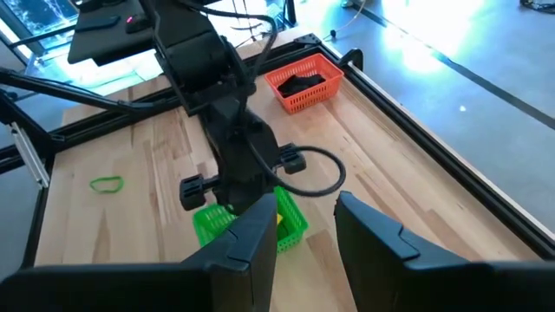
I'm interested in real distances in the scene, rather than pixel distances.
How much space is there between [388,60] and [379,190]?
6.443 feet

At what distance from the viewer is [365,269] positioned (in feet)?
0.25

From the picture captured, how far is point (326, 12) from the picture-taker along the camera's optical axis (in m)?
2.80

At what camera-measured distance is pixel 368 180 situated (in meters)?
0.50

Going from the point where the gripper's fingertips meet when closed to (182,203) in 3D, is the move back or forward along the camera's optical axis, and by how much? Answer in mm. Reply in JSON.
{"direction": "forward", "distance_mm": 267}

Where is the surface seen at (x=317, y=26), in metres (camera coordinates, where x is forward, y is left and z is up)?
(2.653, -0.325, 1.228)

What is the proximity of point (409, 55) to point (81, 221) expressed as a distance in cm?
229.2

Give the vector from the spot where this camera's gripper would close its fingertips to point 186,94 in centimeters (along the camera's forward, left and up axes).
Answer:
(19.2, 11.5, 8.5)

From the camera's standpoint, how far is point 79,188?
591 millimetres

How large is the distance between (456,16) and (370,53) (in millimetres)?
898

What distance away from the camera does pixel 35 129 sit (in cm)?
62.5

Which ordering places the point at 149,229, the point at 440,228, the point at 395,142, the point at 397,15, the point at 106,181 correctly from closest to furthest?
the point at 440,228 < the point at 149,229 < the point at 395,142 < the point at 106,181 < the point at 397,15

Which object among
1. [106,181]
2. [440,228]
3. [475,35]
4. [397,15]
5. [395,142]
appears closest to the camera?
[440,228]

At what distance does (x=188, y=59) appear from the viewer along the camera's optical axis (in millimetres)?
291

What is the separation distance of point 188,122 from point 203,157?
0.424ft

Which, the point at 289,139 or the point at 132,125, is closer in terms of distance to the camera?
the point at 289,139

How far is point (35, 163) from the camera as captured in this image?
1.991ft

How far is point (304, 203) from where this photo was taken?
0.49 meters

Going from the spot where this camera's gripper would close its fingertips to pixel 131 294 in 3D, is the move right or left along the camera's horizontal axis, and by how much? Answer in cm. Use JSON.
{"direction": "left", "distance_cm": 2.9}

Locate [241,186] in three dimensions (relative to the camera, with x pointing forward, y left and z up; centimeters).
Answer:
(32.7, 4.8, -3.5)

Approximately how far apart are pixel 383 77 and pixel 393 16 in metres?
0.95

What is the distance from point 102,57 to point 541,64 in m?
2.51

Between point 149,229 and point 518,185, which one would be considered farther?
point 518,185

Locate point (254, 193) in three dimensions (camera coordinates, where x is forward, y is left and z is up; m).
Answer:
(0.332, 0.034, -0.044)

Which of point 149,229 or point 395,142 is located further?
point 395,142

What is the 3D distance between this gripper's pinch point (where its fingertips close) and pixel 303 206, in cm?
38.4

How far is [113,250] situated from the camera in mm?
486
